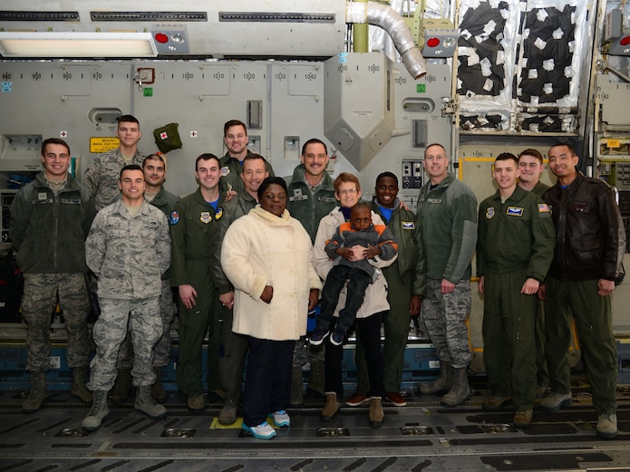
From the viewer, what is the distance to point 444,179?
4032mm

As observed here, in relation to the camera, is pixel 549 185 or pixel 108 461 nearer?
pixel 108 461

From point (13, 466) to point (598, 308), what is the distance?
410 cm

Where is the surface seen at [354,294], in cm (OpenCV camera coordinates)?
(28, 42, 345)

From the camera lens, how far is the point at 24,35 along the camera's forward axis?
4.49m

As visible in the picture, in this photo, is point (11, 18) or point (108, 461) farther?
point (11, 18)

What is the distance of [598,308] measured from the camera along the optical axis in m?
3.51

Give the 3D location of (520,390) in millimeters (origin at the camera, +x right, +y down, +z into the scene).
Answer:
(1545, 1157, 3643)

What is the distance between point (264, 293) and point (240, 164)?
153 centimetres

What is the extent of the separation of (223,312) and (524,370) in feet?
7.71

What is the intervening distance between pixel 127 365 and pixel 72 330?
21.4 inches

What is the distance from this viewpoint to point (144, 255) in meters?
3.70

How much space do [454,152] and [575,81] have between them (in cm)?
195

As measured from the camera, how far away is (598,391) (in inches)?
139

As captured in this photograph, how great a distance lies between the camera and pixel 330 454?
321 cm

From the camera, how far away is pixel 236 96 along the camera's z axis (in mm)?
4905

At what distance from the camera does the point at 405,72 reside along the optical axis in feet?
16.2

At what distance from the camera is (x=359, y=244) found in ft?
11.3

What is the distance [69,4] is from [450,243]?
415cm

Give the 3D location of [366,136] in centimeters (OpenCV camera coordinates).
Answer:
(49, -95, 466)

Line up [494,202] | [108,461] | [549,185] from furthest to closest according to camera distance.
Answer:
1. [549,185]
2. [494,202]
3. [108,461]

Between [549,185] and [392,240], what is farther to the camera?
[549,185]

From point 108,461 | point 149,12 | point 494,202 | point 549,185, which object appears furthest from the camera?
point 549,185
